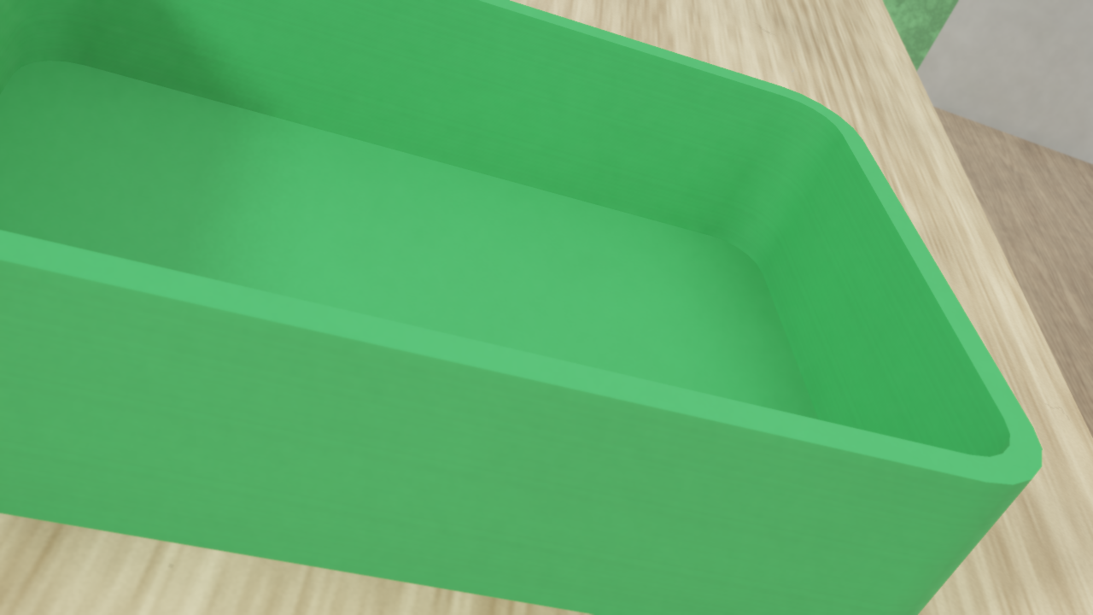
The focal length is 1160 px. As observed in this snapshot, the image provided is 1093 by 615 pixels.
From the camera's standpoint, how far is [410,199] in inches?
10.19

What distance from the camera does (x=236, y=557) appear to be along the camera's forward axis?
171 millimetres

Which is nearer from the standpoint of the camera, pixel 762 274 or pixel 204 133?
pixel 204 133

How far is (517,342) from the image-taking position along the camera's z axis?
0.759 feet

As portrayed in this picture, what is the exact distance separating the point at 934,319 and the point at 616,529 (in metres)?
0.080

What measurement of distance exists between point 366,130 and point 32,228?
0.084m

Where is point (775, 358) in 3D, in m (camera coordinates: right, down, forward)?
(0.051, 0.011, 0.261)

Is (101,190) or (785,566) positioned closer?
(785,566)

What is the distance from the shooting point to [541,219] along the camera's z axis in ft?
0.893

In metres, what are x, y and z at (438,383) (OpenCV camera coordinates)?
(-0.014, 0.010, 0.154)

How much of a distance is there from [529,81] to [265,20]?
0.196 feet

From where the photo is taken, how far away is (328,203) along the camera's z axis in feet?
0.807

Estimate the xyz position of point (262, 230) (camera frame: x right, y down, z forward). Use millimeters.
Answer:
(-56, -15, 231)

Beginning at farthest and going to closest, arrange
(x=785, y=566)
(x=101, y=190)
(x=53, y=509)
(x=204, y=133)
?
(x=204, y=133) → (x=101, y=190) → (x=785, y=566) → (x=53, y=509)

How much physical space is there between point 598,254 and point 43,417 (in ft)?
0.468

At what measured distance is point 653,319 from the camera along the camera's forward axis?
255 millimetres

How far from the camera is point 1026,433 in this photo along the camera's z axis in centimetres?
19.0

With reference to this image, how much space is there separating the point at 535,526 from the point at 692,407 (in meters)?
0.030

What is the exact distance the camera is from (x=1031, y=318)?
0.332 meters

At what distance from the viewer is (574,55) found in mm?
262

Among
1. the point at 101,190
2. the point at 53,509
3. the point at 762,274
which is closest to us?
the point at 53,509

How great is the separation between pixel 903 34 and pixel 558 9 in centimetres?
110.8
